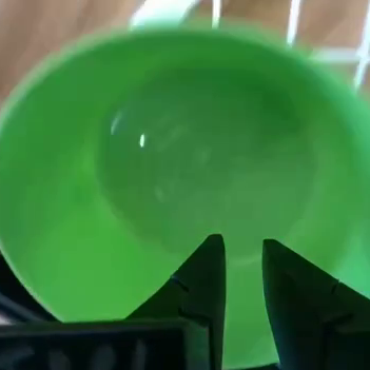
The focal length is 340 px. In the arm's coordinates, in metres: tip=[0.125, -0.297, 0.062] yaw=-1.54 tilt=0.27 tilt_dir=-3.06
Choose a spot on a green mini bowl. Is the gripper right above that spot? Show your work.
Green mini bowl: at (190, 190)
Where the gripper would land: (238, 184)
Error right in the image ~ -0.020 m
Error up in the image ~ -0.004 m
Image right, in the arm's axes = (cos(yaw), sin(yaw)) = (cos(-1.54), sin(-1.54)) = (0.031, -1.000)
Image up, in the arm's axes = (-sin(yaw), cos(yaw)) = (1.000, 0.031)
Move = error right * image right + error up * image up = -0.020 * (0.031, -1.000) + (-0.004) * (1.000, 0.031) = (-0.005, 0.020) m
Goal = tip + move = (0.125, -0.297) + (-0.005, 0.020) = (0.120, -0.277) m
Length of the move = sqrt((-0.005)**2 + 0.020**2) = 0.021 m
Lined up (within 0.02 m)? 0.021 >= 0.02, so no
